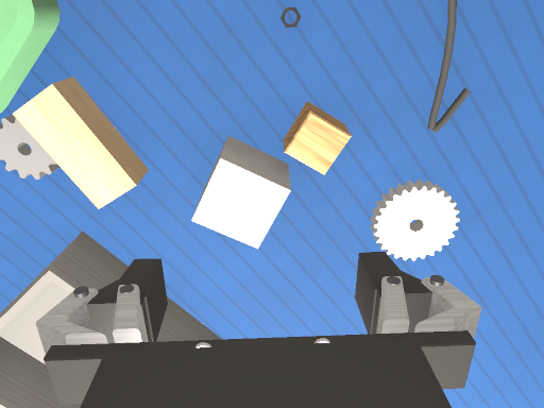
1. Determine whether the gear at column 420, row 232 is located at a distance greater than 100 mm from the camera.
Yes
2. Need depth of the cube at column 243, row 192 from the camera. Tell me briefly.
The cube at column 243, row 192 sits about 221 mm away.
3. Please estimate how far the nut at column 298, row 17 lies from the gear at column 420, row 232. Tell me briefly.
About 153 mm.
4. Camera distance of the nut at column 298, row 17? Tell me briefly.
About 216 mm from the camera.
5. Let me know the depth of point column 489, row 0. Tell me briefly.
Around 216 mm.
6. At what distance from the camera does the block at column 82, row 141 appear? Tell me briefly.
Looks like 225 mm.
7. Depth of point column 454, row 191 from the viewer? Tell me briefly.
Approximately 265 mm.
8. With point column 13, row 28 as zero, what's the depth of point column 27, row 226? Tell me briefly.
About 79 mm further away.
